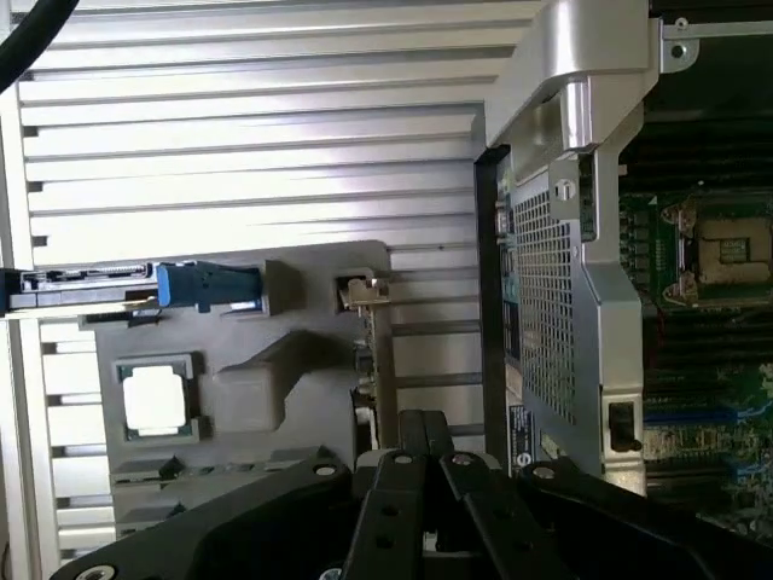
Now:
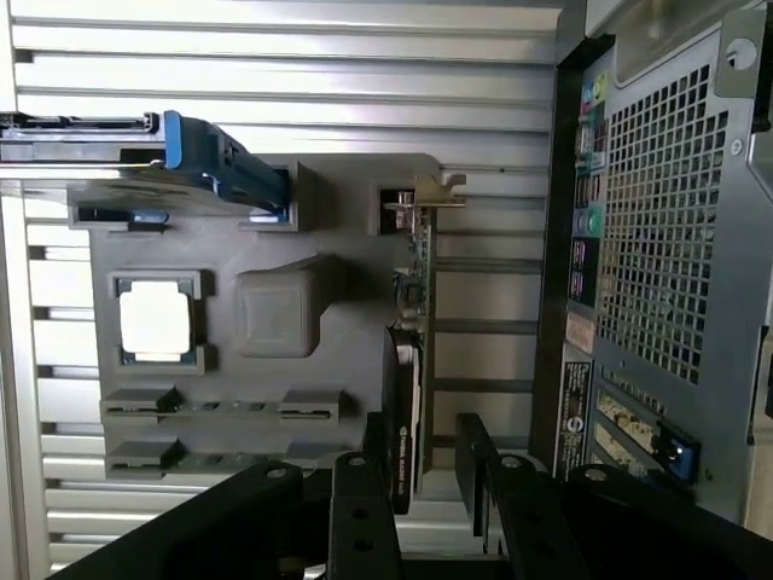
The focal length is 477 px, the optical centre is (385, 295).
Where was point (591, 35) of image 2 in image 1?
[491, 146]
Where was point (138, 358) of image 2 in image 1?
[141, 433]
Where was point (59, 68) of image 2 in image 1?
[65, 193]
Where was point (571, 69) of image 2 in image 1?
[485, 165]
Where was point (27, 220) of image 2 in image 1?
[40, 321]
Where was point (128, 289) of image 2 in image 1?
[130, 374]
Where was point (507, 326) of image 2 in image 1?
[459, 378]
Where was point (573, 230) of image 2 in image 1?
[502, 294]
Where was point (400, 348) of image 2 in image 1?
[358, 410]
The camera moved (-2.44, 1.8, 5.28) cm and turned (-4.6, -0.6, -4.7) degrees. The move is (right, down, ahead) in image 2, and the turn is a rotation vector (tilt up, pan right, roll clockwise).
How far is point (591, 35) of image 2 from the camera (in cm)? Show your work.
In image 1: (491, 146)
Lens distortion: small
With the camera's turn undone = (491, 146) rotated by (4.6, 0.6, 4.7) degrees = (513, 112)
Parallax in x = 513 - 591 = -78 px
Pixels from centre = 513 - 385 = 128 px
Depth = (focal length * move right - pixels from centre * move ahead) / parallax = (477 * (-2.44) - 128 * 5.28) / (-78) = (-1163.88 - 675.84) / (-78) = -1839.72 / (-78) = 23.6 cm
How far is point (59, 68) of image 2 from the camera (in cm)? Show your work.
In image 1: (65, 193)
Lens distortion: small
With the camera's turn undone = (65, 193) rotated by (4.6, 0.6, 4.7) degrees = (76, 127)
Parallax in y = 127 - 68 = 59 px
Pixels from centre = 127 - 295 = -168 px
Depth = (focal length * move down - pixels from centre * move ahead) / parallax = (477 * 1.8 - (-168) * 5.28) / 59 = (858.6 - (-887.04)) / 59 = 1745.64 / 59 = 29.6 cm
